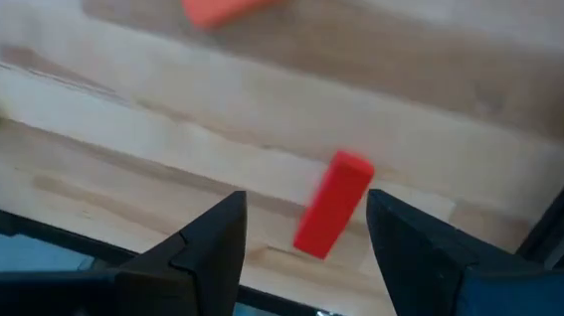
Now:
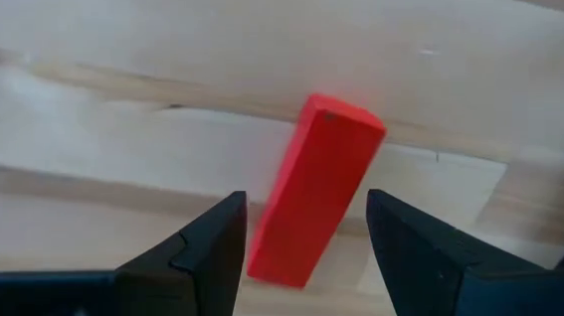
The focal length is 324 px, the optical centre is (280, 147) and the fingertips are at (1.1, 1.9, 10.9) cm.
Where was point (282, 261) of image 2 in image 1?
[312, 240]
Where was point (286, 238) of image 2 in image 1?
[316, 227]
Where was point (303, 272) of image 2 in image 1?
[323, 249]
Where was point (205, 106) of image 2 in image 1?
[282, 149]
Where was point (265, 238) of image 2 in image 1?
[305, 227]
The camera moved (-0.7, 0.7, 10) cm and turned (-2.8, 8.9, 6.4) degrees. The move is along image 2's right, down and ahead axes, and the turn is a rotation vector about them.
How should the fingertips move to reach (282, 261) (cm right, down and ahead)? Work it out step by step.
In image 1: (312, 240)
Lens distortion: small
Corrected for the turn = (312, 240) rotated by (2.8, -8.9, -6.4) degrees = (271, 221)
Disparity in y = 221 - 261 = -40 px
Pixels from centre = 221 - 147 = 74 px
Depth = (focal length * move down - pixels from centre * move ahead) / disparity = (324 * 0.7 - 74 * 10) / (-40) = (226.8 - 740) / (-40) = -513.2 / (-40) = 12.8 cm
Right of the camera = (x - centre x) * depth / focal length = (282 - 280) * 12.8 / 324 = 0.1 cm
Down from the camera = (y - centre y) * depth / focal length = (261 - 147) * 12.8 / 324 = 4.5 cm
Offset = (right, down, depth) - fingertips = (0.1, 4.5, 12.8) - (1.1, 1.9, 10.9) = (-1.0, 2.6, 1.9) cm
If I closed now, would that point be between the fingertips? no
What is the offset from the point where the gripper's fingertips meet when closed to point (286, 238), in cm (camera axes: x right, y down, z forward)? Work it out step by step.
In image 1: (316, 227)
Lens distortion: small
Corrected for the turn = (316, 227) rotated by (2.8, -8.9, -6.4) degrees = (273, 208)
Disparity in y = 208 - 238 = -30 px
Pixels from centre = 208 - 147 = 61 px
Depth = (focal length * move down - pixels from centre * move ahead) / disparity = (324 * 0.7 - 61 * 10) / (-30) = (226.8 - 610) / (-30) = -383.2 / (-30) = 12.8 cm
Right of the camera = (x - centre x) * depth / focal length = (286 - 280) * 12.8 / 324 = 0.2 cm
Down from the camera = (y - centre y) * depth / focal length = (238 - 147) * 12.8 / 324 = 3.6 cm
Offset = (right, down, depth) - fingertips = (0.2, 3.6, 12.8) - (1.1, 1.9, 10.9) = (-0.9, 1.7, 1.9) cm
If I closed now, would that point be between the fingertips? no
